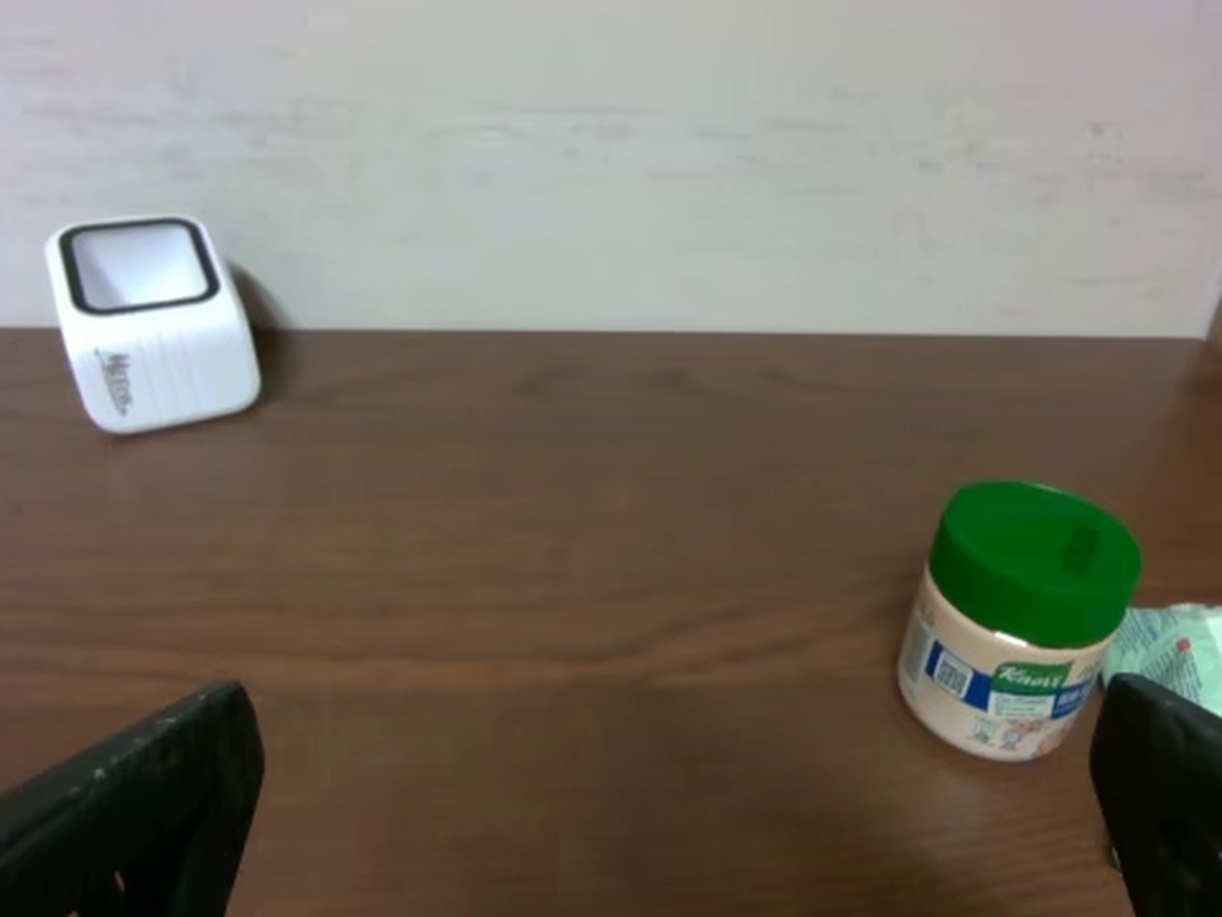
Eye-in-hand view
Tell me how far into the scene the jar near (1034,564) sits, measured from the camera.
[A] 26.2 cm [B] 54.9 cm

A

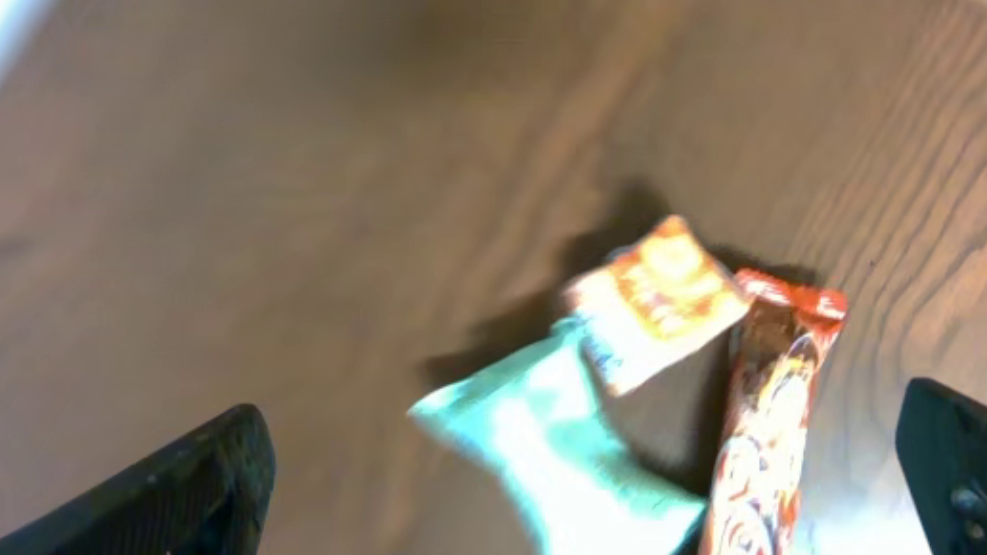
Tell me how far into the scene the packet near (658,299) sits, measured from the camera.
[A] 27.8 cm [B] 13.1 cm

A

